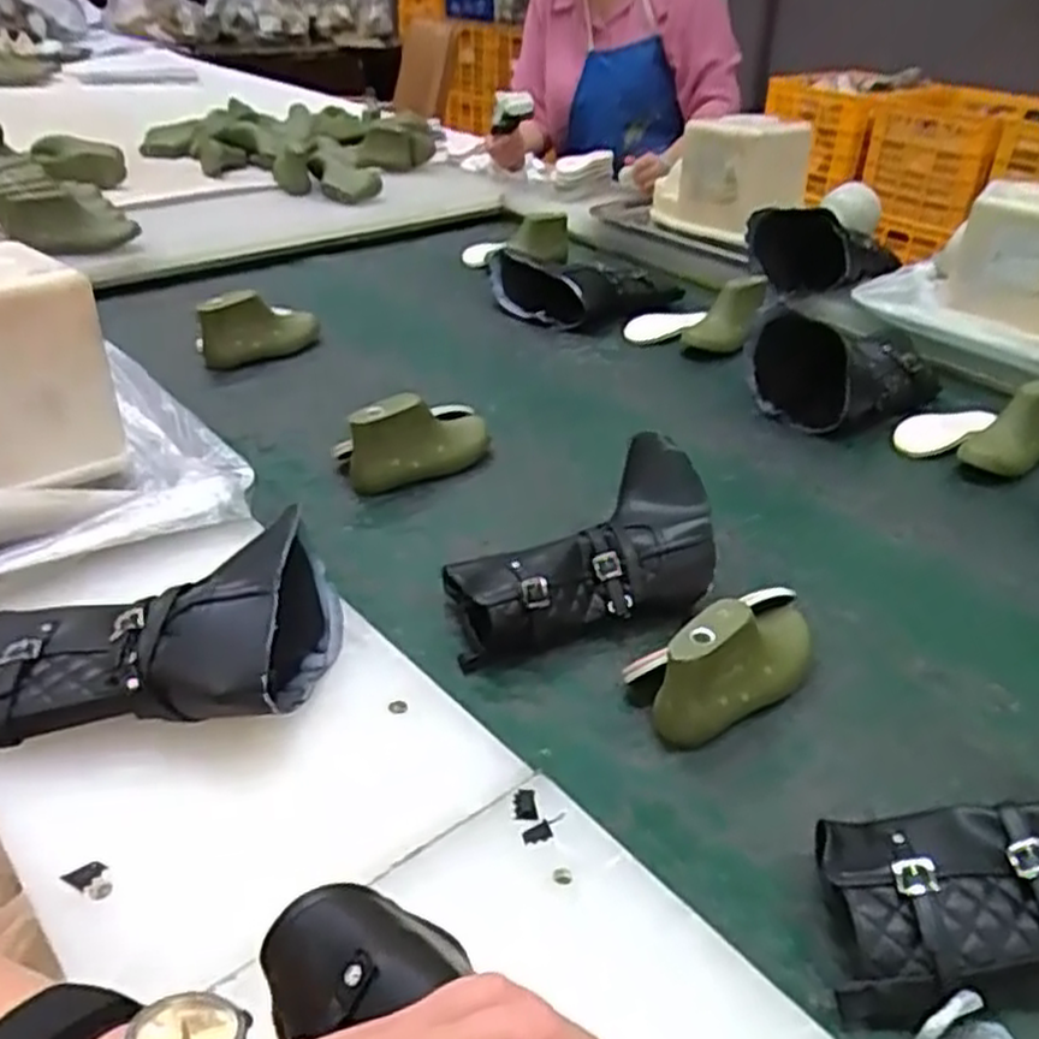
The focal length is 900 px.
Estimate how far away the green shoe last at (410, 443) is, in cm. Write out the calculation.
Edge pixels: (348, 464), (487, 426)
Real size ≈ 13.3 cm
Size in pixels = √((487 − 348)² + (464 − 426)²) = 144 px
Distance from the camera = focal length × real size ÷ size in pixels = 900 × 13.3 ÷ 144 = 83.1 cm
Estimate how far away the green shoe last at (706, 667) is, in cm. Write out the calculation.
Edge pixels: (628, 688), (795, 594)
Real size ≈ 13.3 cm
Size in pixels = √((795 − 628)² + (688 − 594)²) = 192 px
Distance from the camera = focal length × real size ÷ size in pixels = 900 × 13.3 ÷ 192 = 62.3 cm
